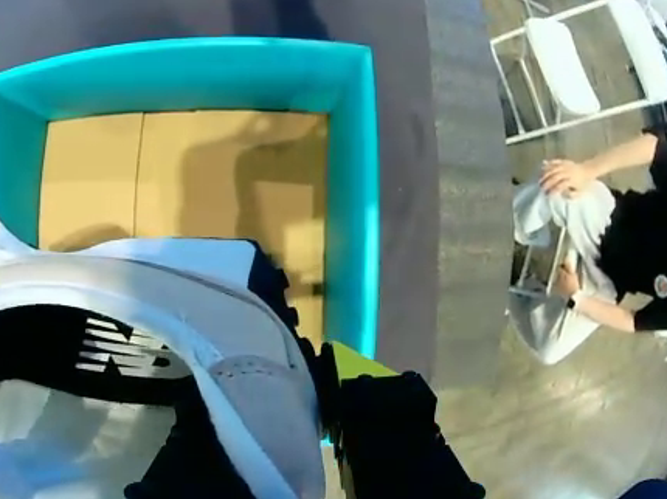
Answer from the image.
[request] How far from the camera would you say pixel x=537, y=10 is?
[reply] about 130.8 centimetres
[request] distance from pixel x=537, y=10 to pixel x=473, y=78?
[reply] about 186.0 centimetres
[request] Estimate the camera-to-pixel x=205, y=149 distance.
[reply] about 31.6 centimetres
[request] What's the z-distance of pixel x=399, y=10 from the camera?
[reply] about 35.2 centimetres
